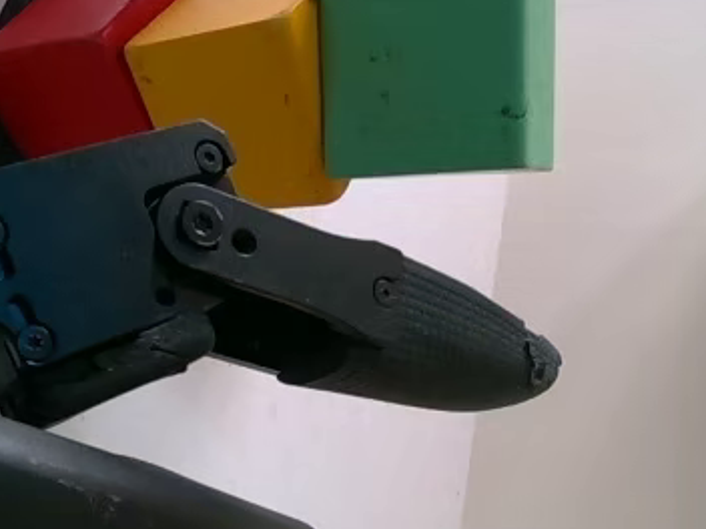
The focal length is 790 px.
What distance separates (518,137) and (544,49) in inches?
0.96

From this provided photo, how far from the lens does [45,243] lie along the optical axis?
0.082 metres

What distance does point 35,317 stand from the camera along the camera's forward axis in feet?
0.262

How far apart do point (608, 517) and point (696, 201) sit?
1.284 ft

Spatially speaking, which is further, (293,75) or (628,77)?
(628,77)

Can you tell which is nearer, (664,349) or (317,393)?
(317,393)

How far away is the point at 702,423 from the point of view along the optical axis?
0.860 meters

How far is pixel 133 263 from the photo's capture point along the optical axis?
8.8 cm

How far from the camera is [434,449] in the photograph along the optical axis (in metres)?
0.630

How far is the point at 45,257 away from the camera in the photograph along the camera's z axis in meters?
0.082

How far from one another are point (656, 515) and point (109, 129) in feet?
2.557

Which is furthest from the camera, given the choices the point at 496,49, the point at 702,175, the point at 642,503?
the point at 702,175

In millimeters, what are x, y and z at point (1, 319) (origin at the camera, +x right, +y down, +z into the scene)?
(-36, 6, 77)

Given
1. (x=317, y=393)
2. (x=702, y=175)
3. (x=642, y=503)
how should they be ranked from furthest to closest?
1. (x=702, y=175)
2. (x=642, y=503)
3. (x=317, y=393)

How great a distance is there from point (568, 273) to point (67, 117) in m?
0.845

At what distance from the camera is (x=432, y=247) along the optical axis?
0.614 m

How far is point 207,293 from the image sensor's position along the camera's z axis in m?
0.096

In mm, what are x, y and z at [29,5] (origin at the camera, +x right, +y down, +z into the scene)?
(-93, -74, 223)

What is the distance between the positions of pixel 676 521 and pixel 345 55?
77.2 centimetres

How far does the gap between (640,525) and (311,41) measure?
773 mm

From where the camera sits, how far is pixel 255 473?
359 millimetres

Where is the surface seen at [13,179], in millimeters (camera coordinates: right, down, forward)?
(-36, -9, 81)
